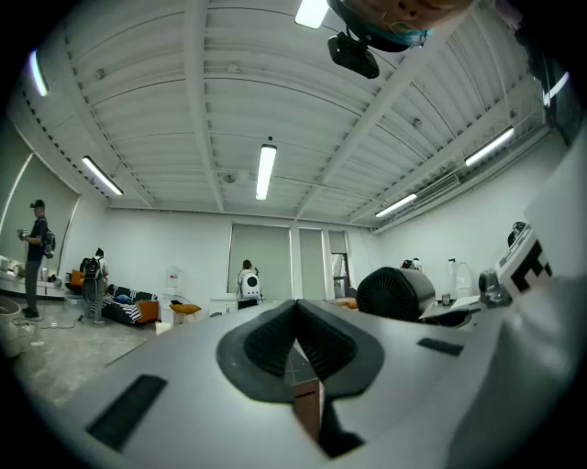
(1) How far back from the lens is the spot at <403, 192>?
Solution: 2.71 m
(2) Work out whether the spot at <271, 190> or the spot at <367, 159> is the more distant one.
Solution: the spot at <271, 190>
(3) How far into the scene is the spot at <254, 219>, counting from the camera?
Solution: 3.43 m
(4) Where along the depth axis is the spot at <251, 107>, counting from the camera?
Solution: 1.17 m
